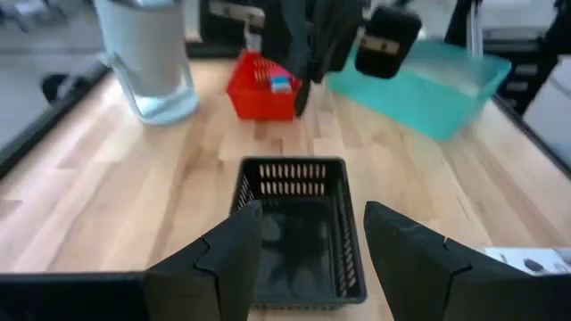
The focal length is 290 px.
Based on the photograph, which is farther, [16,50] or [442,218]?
[16,50]

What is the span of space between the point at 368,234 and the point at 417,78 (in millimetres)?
538

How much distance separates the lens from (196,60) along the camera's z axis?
0.625 meters

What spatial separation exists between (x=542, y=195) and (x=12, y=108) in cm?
281.3

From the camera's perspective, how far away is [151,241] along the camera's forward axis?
0.301 m

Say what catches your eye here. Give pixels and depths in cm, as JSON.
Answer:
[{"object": "teal tub", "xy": [429, 76], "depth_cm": 54.8}]

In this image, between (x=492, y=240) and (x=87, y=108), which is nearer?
(x=492, y=240)

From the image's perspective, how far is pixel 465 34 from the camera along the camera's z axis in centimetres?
57.2

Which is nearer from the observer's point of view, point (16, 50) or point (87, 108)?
point (87, 108)

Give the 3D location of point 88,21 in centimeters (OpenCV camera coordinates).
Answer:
(-225.8, -160.1, 323.7)

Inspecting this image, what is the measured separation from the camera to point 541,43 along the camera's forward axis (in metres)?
0.621

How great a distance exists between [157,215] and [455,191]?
35.1 centimetres

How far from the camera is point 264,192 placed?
0.336 m

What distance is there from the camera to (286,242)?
0.296m

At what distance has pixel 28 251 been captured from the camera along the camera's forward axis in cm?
29.3

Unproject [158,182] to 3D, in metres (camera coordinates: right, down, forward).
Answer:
(-0.164, 0.024, 0.363)

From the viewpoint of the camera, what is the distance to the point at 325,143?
1.367 ft

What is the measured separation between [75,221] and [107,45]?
8.93 inches
